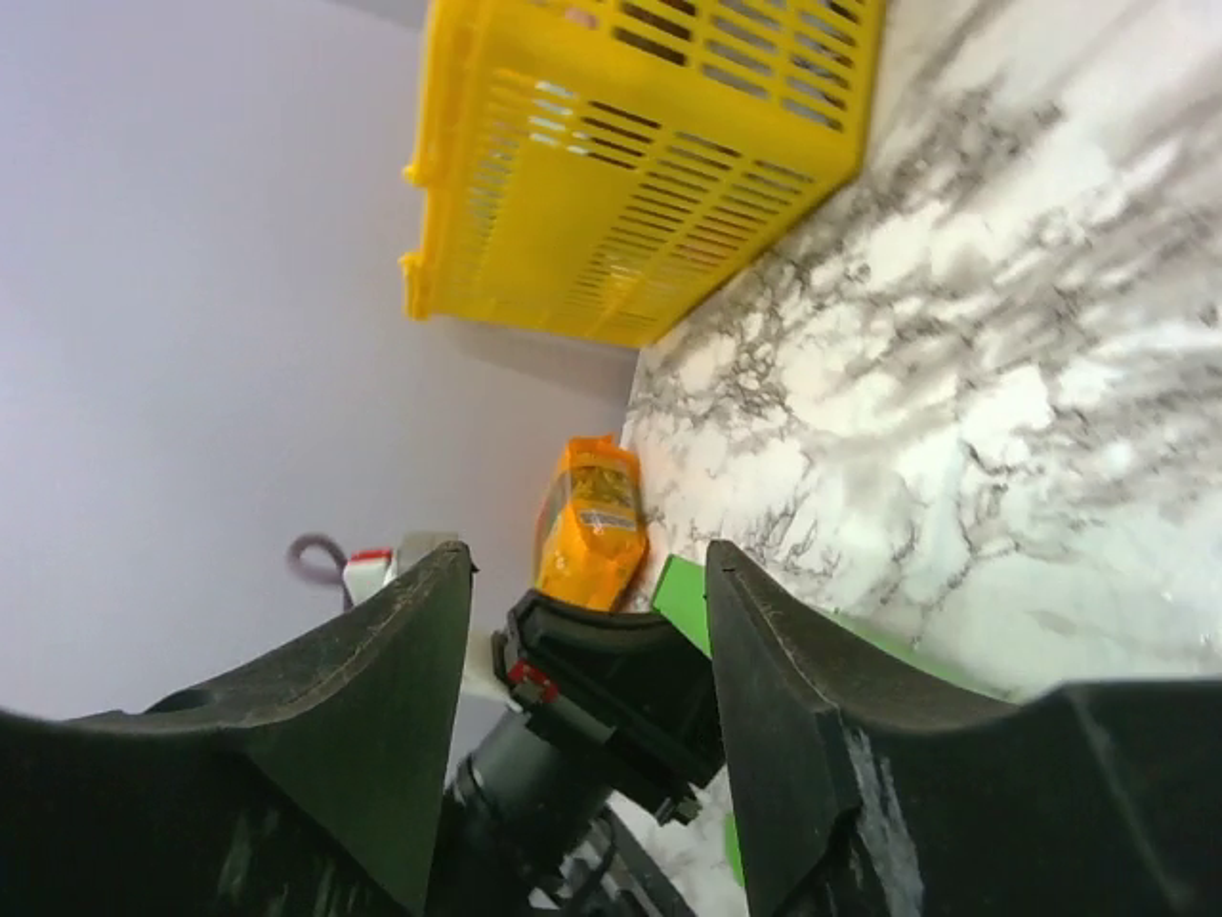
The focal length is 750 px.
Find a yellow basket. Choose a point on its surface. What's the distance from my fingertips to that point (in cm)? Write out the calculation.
Where the fingertips would meet: at (585, 561), depth ≈ 14.9 cm
Yellow basket: at (617, 151), depth ≈ 42.7 cm
Forward = object depth - fingertip depth = 42.7 - 14.9 = 27.8 cm
Right of the fingertips ≈ 0.7 cm
Down from the fingertips ≈ -19.7 cm
Distance = √(forward² + right² + down²) = √(27.8² + 0.7² + (-19.7)²) = 34.1 cm
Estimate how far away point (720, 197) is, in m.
0.463
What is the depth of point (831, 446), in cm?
39.1
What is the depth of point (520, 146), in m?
0.428
